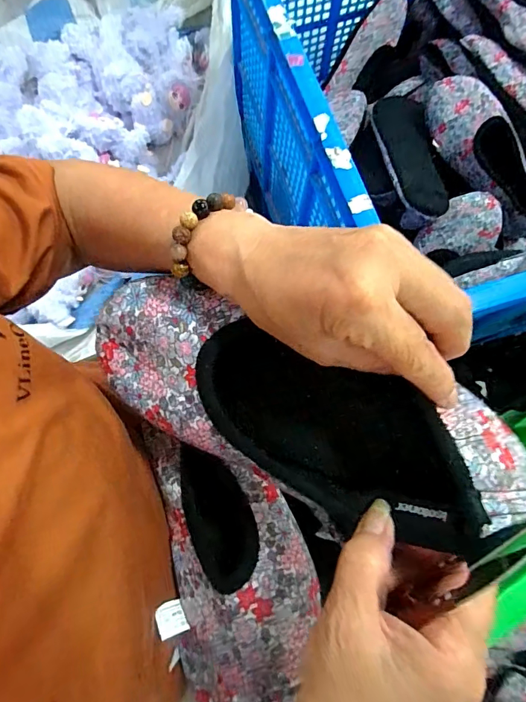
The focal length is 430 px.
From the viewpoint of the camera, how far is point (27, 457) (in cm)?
21.4

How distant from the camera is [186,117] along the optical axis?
903mm

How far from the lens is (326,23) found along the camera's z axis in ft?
2.651

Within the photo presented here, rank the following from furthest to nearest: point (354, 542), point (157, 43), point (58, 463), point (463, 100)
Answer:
point (157, 43)
point (463, 100)
point (58, 463)
point (354, 542)

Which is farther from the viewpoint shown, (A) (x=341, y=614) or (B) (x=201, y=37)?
(B) (x=201, y=37)

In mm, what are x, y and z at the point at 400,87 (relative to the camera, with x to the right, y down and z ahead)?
(253, -487, 783)

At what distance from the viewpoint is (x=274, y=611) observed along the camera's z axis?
0.264m

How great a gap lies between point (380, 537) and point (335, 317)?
106mm

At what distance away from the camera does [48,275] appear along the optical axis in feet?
0.984

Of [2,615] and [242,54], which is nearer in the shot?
[2,615]

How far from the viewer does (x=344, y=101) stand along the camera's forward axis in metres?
0.768

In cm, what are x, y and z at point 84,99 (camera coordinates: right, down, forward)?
(-38.7, -54.5, 89.3)

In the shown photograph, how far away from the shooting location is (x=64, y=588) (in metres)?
0.214

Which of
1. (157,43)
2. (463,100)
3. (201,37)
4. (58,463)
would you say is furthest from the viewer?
(201,37)

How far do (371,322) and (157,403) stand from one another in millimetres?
148

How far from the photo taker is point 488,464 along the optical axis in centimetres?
20.7

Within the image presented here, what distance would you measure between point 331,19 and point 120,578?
3.178 feet

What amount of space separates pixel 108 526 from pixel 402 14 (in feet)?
3.271

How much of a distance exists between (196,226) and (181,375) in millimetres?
86

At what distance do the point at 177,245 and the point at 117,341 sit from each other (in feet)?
0.274

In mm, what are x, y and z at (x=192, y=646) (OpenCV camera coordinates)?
(-57, 234, 345)

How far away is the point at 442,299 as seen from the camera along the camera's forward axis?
177 millimetres

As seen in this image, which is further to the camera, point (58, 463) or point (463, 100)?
point (463, 100)
